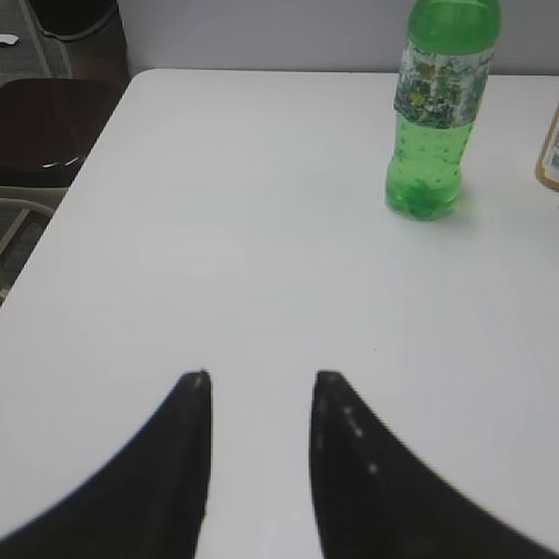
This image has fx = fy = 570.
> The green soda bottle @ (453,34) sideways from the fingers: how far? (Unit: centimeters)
right 12.6 centimetres
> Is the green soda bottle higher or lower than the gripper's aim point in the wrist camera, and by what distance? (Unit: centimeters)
up 8.0 centimetres
